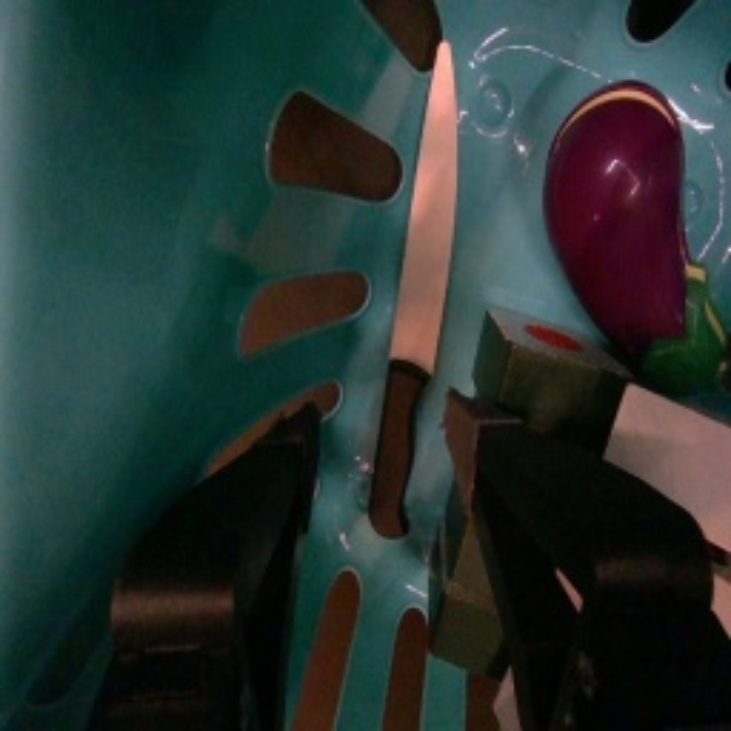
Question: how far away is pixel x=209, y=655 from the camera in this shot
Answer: 2.7 inches

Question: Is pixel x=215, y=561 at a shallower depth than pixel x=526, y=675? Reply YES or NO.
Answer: YES

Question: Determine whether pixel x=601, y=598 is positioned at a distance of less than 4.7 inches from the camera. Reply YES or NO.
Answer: YES

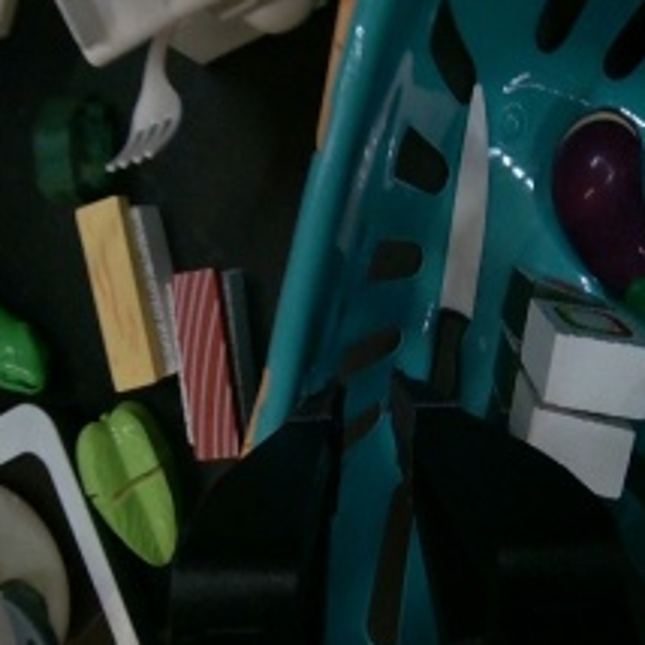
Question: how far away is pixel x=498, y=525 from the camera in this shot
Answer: 2.8 inches

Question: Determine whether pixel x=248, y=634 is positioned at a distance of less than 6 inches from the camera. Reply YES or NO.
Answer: YES

